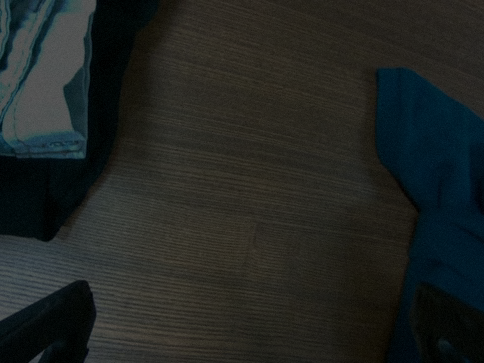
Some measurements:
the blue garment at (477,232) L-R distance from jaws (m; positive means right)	0.169
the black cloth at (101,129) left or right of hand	left
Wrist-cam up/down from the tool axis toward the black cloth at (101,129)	up
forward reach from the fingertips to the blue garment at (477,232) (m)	0.133
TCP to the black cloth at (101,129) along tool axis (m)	0.132
